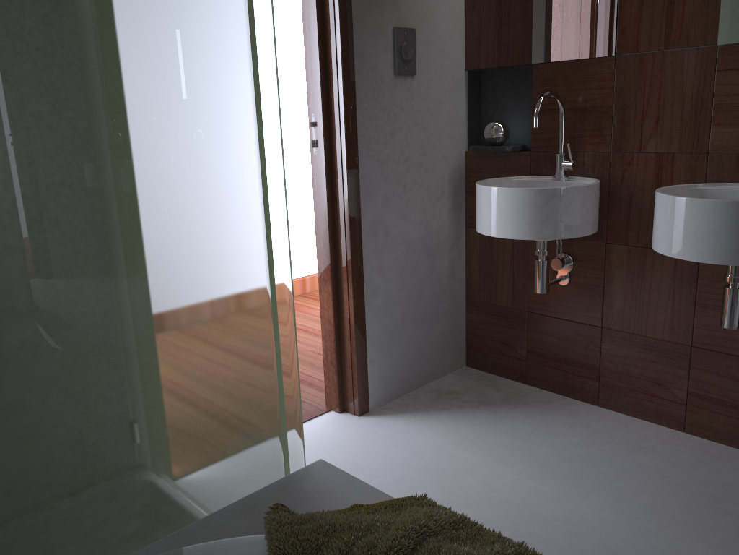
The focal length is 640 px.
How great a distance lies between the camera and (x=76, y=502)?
951mm

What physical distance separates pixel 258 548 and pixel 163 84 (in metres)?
0.71

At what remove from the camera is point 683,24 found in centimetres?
197

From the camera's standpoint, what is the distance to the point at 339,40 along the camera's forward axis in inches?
83.5

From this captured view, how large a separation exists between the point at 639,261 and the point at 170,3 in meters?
1.80

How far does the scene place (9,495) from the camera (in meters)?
0.88

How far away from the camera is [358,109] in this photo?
87.2 inches

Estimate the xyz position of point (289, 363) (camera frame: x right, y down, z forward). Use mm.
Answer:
(-150, 161, 1197)

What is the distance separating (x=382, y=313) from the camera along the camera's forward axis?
8.04 ft

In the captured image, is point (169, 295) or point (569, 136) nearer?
point (169, 295)

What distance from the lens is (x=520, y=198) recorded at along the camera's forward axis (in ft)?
6.69

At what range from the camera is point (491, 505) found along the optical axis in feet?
6.09

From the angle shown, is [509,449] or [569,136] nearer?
[509,449]

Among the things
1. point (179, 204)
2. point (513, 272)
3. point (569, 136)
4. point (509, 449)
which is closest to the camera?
point (179, 204)

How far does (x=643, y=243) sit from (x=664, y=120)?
412mm

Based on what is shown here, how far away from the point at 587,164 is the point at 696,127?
376 millimetres

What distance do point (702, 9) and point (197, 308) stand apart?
177cm

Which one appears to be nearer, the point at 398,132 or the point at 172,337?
the point at 172,337

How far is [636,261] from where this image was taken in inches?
87.6

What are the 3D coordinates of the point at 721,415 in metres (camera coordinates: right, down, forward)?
(1.16, 0.46, 2.12)

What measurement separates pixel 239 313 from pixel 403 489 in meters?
1.08

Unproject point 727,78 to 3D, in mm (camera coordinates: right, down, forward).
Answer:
(1070, -594, 1912)

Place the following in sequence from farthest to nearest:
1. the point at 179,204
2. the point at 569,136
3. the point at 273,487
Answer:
1. the point at 569,136
2. the point at 273,487
3. the point at 179,204
